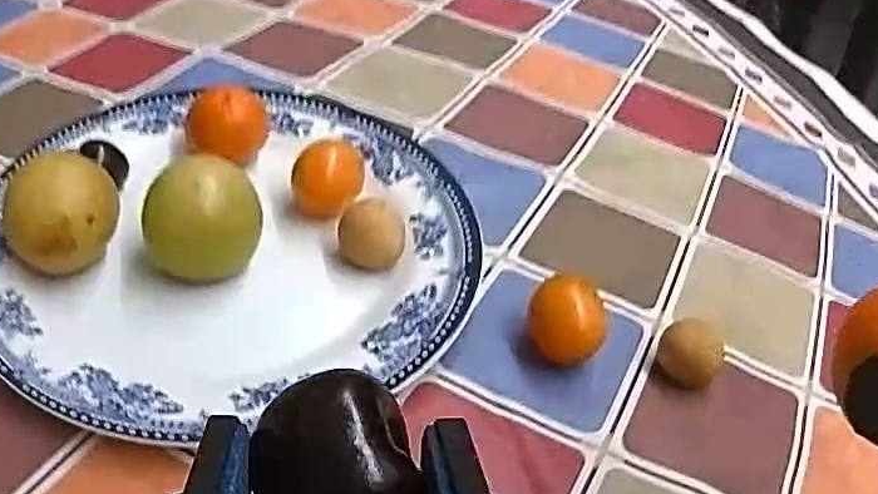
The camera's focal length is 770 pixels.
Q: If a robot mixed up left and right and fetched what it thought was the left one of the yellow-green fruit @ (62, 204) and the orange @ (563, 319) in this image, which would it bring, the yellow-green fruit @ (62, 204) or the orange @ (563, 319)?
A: The orange.
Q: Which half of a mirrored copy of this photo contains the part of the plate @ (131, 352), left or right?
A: Right.
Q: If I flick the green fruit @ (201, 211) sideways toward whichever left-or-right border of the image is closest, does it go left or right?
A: Left.
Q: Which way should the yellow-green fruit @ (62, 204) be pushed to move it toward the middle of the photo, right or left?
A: Right.
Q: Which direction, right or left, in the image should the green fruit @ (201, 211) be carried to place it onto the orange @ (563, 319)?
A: Right.
